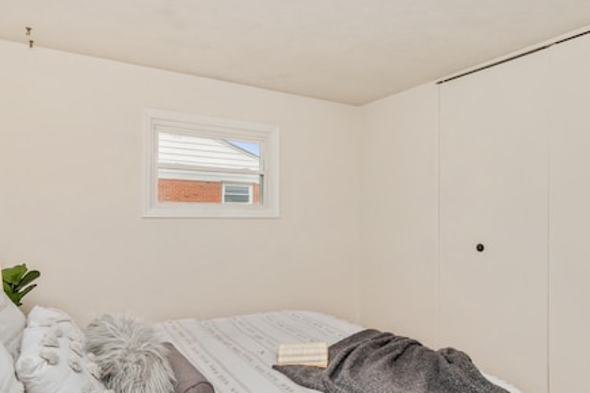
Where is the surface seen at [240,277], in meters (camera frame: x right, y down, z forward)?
(-0.46, 0.70, 3.55)

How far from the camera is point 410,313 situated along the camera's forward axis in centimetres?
366

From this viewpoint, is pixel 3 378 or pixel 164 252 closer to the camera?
pixel 3 378

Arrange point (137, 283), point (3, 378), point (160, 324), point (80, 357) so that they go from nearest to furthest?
point (3, 378)
point (80, 357)
point (160, 324)
point (137, 283)

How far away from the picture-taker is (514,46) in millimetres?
2887

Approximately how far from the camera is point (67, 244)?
9.39ft

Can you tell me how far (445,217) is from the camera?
3.42m

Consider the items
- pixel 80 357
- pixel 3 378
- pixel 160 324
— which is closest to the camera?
pixel 3 378

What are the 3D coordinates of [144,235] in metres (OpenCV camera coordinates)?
(-1.15, 0.30, 3.15)

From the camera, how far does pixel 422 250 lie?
11.8 ft

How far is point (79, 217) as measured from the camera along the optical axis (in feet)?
9.56

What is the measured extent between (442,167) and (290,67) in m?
1.47

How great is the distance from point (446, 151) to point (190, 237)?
2194mm

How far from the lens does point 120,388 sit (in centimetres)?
131

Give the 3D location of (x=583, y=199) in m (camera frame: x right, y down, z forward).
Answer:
(1.75, 0.03, 2.57)

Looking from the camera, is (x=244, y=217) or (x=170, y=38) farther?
(x=244, y=217)

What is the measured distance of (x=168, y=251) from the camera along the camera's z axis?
3243 mm

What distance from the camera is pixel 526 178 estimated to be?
287 cm

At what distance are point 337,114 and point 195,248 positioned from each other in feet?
6.30

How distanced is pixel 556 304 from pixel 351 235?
6.31 feet

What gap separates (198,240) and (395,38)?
208 centimetres

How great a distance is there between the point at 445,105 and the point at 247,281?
2.21 m

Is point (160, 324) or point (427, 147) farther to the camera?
point (427, 147)
